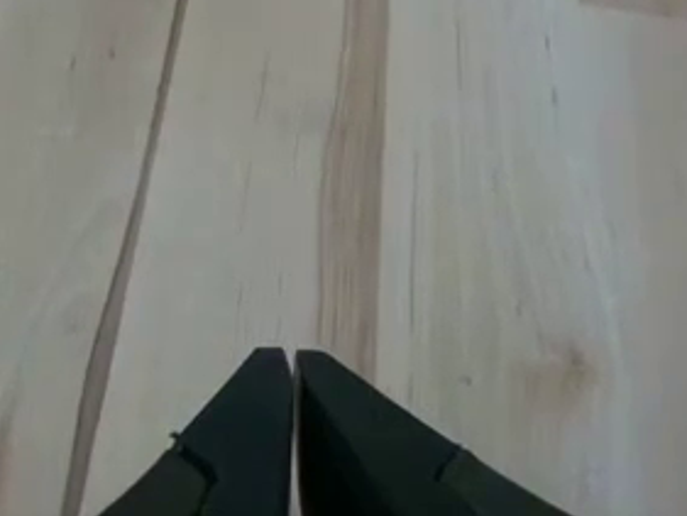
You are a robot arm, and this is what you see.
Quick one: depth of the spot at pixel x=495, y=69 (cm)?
17.5 centimeters
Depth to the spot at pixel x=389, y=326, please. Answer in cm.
14.2 centimeters
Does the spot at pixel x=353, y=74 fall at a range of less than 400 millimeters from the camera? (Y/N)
Y
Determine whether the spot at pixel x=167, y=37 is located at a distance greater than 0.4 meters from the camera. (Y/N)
N
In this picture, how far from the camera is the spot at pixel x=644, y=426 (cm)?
14.3 centimeters
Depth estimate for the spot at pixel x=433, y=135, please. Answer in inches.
6.4 inches
